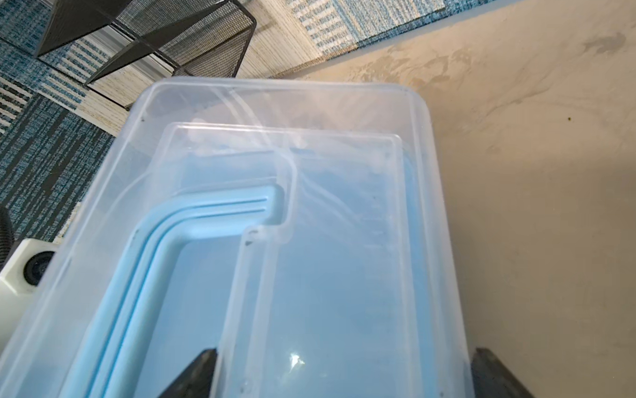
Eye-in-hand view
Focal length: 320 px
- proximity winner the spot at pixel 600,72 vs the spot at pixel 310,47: The spot at pixel 600,72.
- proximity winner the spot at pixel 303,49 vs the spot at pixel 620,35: The spot at pixel 620,35.
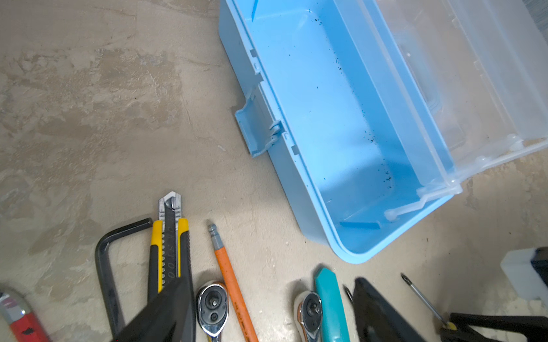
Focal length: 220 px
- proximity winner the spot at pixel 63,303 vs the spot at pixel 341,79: The spot at pixel 63,303.
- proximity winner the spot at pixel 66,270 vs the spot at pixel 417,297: The spot at pixel 66,270.
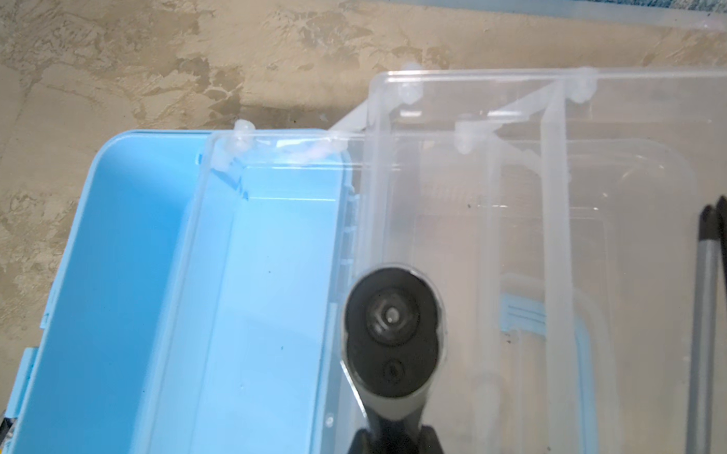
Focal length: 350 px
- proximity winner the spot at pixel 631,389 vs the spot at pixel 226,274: The spot at pixel 631,389.
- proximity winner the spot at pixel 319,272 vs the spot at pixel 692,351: The spot at pixel 692,351.
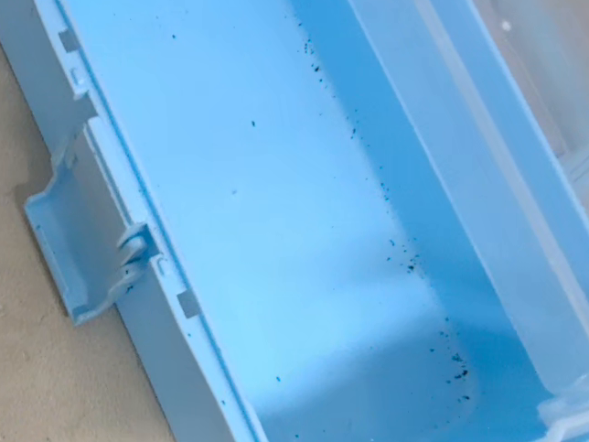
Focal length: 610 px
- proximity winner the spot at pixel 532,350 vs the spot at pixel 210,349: The spot at pixel 210,349.
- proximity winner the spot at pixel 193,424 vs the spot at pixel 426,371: The spot at pixel 193,424.
